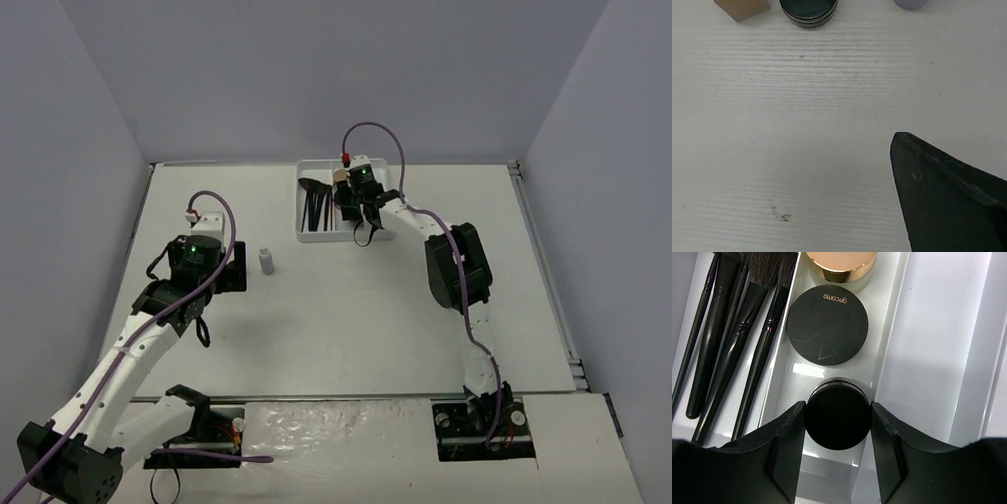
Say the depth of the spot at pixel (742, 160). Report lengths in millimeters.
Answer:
315
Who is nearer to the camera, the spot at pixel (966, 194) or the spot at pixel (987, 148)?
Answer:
spot at pixel (966, 194)
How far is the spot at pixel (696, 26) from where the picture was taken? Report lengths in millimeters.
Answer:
309
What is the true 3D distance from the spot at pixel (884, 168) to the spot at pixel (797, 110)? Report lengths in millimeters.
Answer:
83
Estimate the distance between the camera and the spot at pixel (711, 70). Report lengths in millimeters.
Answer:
311
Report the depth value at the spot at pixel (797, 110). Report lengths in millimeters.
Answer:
315
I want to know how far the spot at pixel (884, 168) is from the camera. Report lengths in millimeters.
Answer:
319
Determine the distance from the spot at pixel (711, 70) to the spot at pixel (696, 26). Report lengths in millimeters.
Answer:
39
